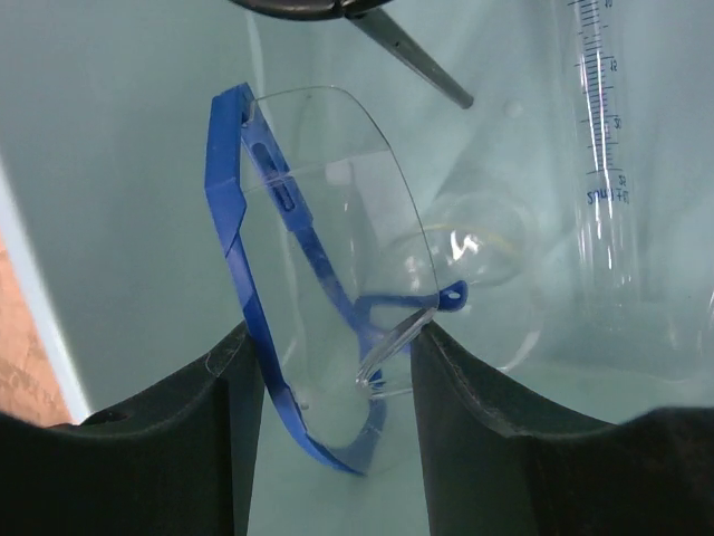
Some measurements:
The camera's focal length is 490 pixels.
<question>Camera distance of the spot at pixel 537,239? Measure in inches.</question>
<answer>8.3 inches</answer>
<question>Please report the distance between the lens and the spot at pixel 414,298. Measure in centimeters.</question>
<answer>16.2 centimeters</answer>
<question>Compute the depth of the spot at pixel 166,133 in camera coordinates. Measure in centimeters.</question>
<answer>14.2 centimeters</answer>
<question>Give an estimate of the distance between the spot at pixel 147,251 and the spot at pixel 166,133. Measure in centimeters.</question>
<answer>3.6 centimeters</answer>
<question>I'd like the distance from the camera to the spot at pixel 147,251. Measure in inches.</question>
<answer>5.5 inches</answer>
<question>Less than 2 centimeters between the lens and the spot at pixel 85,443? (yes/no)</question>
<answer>no</answer>
